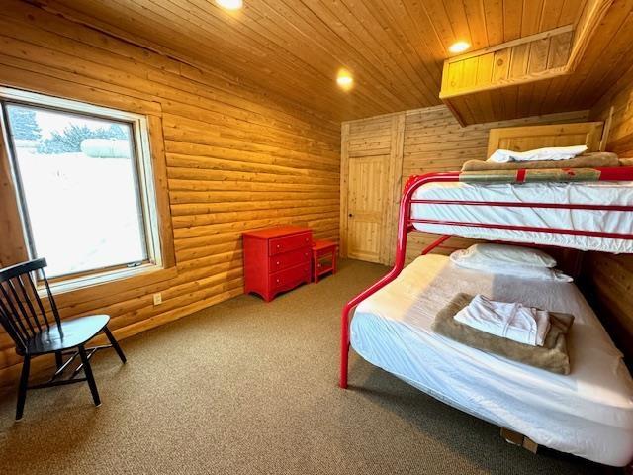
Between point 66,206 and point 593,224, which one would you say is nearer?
point 593,224

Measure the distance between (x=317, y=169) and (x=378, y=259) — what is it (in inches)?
77.7

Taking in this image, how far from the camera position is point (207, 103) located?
2.68 meters

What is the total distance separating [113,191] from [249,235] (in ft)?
4.46

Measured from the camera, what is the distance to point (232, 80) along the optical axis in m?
2.87

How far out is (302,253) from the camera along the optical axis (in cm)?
348

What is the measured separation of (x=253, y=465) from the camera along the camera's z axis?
4.14ft

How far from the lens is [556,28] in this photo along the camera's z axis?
6.26 feet

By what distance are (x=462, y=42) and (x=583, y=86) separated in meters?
1.21

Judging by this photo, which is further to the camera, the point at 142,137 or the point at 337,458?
the point at 142,137

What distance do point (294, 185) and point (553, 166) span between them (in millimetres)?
3107

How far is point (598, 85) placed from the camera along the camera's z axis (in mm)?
2264

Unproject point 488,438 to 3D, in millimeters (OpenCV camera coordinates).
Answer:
(932, 1093, 1387)

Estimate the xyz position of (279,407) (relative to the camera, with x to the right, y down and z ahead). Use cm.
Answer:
(-23, 106, 160)

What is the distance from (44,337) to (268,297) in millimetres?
1858

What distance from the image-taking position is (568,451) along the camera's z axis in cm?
99

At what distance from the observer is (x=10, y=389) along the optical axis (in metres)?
1.72

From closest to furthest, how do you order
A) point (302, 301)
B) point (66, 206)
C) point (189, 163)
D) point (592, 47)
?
point (592, 47)
point (66, 206)
point (189, 163)
point (302, 301)

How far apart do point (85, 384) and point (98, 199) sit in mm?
1455

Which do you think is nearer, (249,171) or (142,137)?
(142,137)

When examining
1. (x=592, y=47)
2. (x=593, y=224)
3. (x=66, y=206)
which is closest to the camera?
(x=593, y=224)

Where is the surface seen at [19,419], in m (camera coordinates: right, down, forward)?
(-1.74, 1.06, 1.49)

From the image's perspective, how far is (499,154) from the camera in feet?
4.58
